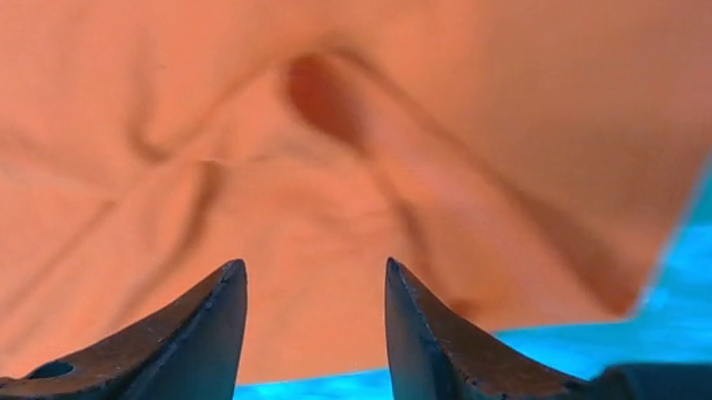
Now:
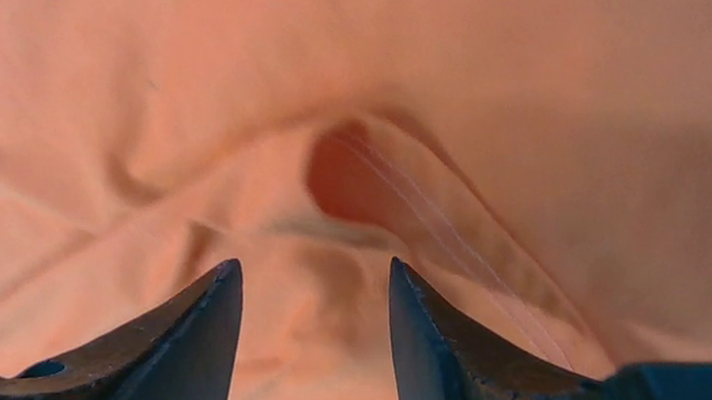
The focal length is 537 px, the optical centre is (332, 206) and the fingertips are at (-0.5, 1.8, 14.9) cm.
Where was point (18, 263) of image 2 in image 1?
[52, 244]
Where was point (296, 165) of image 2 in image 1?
[279, 102]
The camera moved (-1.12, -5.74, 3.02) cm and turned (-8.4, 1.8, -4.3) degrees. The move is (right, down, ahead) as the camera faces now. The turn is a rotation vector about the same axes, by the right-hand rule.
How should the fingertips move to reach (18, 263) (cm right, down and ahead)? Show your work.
Match in image 1: (52, 244)
Lens distortion: small
Corrected for the turn = (52, 244) rotated by (8.4, -1.8, 4.3) degrees = (30, 143)
Parallax in y = 143 - 263 = -120 px
Pixels from centre = 143 - 206 = -63 px
Depth = (focal length × move down - pixels from centre × move ahead) / parallax = (537 × (-5.74) - (-63) × 3.02) / (-120) = (-3082.38 - (-190.26)) / (-120) = -2892.12 / (-120) = 24.1 cm
Right of the camera = (x - centre x) × depth / focal length = (18 - 332) × 24.1 / 537 = -14.1 cm
Down from the camera = (y - centre y) × depth / focal length = (263 - 206) × 24.1 / 537 = 2.6 cm
Offset = (right, down, depth) - fingertips = (-14.1, 2.6, 24.1) - (-0.5, 1.8, 14.9) = (-13.6, 0.8, 9.2) cm
Is that point where the fingertips would close? no
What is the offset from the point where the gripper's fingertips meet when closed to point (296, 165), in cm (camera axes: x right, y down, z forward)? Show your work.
Match in image 1: (279, 102)
Lens distortion: small
Corrected for the turn = (279, 102) rotated by (8.4, -1.8, 4.3) degrees = (271, 12)
Parallax in y = 12 - 165 = -153 px
Pixels from centre = 12 - 206 = -194 px
Depth = (focal length × move down - pixels from centre × move ahead) / parallax = (537 × (-5.74) - (-194) × 3.02) / (-153) = (-3082.38 - (-585.88)) / (-153) = -2496.5 / (-153) = 16.3 cm
Right of the camera = (x - centre x) × depth / focal length = (296 - 332) × 16.3 / 537 = -1.1 cm
Down from the camera = (y - centre y) × depth / focal length = (165 - 206) × 16.3 / 537 = -1.2 cm
Offset = (right, down, depth) - fingertips = (-1.1, -1.2, 16.3) - (-0.5, 1.8, 14.9) = (-0.6, -3.0, 1.4) cm
Is that point where the fingertips would close? no
